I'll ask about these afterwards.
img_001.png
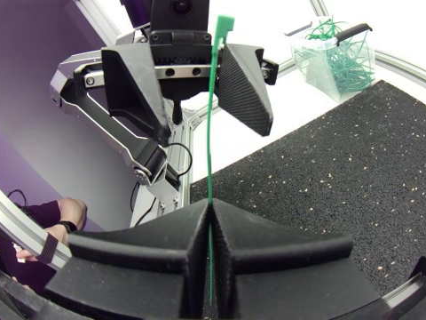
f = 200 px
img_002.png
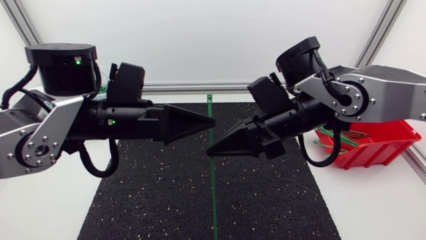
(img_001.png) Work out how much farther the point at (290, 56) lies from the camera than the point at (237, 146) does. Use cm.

approx. 14.7 centimeters

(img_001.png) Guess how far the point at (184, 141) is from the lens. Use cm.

approx. 66.3 centimeters

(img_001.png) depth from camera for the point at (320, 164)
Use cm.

approx. 33.3 centimeters

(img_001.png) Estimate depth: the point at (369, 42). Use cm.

approx. 30.2 centimeters

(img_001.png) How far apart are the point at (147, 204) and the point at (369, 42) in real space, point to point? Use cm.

approx. 74.7 centimeters

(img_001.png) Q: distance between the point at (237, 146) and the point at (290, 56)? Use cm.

approx. 46.7 centimeters

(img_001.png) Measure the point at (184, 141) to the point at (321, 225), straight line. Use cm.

approx. 50.4 centimeters

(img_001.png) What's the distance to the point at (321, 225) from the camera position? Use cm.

approx. 26.0 centimeters

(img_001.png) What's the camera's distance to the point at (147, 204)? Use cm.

approx. 57.5 centimeters

